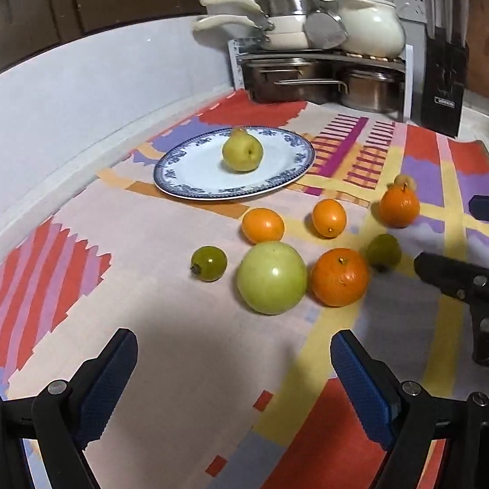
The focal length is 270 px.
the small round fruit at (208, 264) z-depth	20.8 cm
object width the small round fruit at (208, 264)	2.8 cm
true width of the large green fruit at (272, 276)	4.7 cm
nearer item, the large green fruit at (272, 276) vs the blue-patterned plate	the large green fruit
